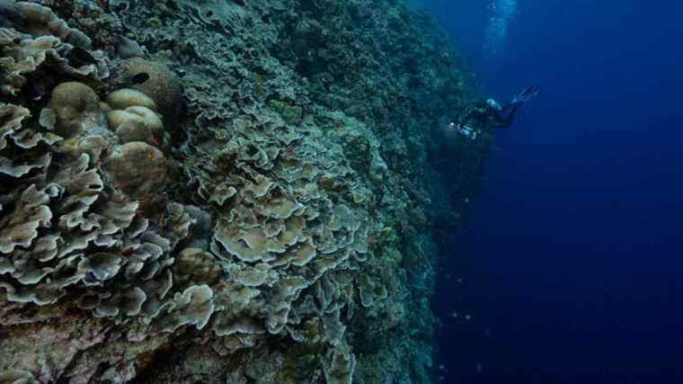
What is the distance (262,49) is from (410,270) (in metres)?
6.14

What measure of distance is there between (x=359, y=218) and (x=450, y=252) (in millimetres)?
12768

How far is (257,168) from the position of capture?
4340mm

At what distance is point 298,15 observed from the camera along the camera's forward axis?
29.9 feet

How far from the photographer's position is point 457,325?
1791cm

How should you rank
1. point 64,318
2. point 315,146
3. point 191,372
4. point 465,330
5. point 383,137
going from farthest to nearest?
point 465,330
point 383,137
point 315,146
point 191,372
point 64,318

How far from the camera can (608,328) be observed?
29891 mm

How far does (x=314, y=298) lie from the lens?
3988 mm

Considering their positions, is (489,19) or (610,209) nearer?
(610,209)

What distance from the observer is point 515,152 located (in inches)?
1791

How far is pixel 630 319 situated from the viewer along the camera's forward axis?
34531 millimetres

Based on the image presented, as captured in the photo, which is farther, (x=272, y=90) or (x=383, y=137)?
(x=383, y=137)

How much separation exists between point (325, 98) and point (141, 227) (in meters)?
6.64

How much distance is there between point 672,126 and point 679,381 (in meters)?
76.1

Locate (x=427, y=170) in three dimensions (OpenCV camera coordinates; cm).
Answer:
(358, -90, 1466)

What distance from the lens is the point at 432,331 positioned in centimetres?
1062

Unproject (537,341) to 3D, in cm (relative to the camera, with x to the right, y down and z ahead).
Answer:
(1255, 954, 2250)

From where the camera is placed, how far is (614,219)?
50.7 m

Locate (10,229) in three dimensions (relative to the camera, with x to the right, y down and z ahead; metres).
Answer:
(-2.09, 0.24, 2.22)

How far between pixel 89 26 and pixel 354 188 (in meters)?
4.01

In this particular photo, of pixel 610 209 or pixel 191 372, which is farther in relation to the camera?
pixel 610 209

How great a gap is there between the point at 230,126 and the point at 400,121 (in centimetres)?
826

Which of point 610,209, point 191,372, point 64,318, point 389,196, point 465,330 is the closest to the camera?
point 64,318
